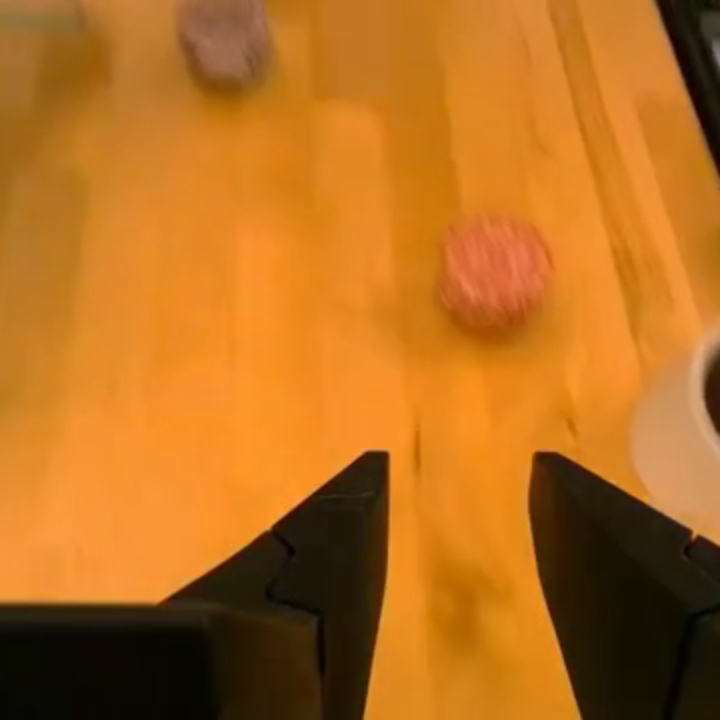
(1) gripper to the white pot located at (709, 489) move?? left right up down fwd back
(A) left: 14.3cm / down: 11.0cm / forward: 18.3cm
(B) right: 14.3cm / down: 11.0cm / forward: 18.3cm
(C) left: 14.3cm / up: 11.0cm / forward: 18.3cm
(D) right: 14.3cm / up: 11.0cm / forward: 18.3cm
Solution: (B)
